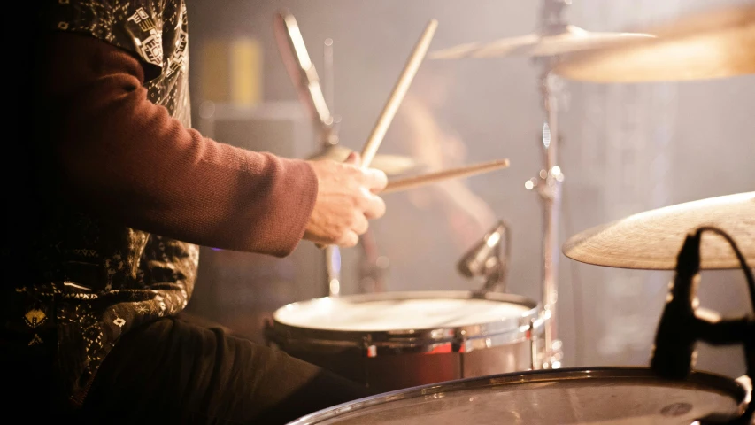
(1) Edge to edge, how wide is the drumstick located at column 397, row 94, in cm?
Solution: 1.7 cm
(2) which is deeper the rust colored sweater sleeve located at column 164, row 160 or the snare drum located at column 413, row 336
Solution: The snare drum
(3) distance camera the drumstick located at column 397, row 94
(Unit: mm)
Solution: 1484 mm
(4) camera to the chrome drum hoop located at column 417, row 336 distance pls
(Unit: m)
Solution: 1.372 m
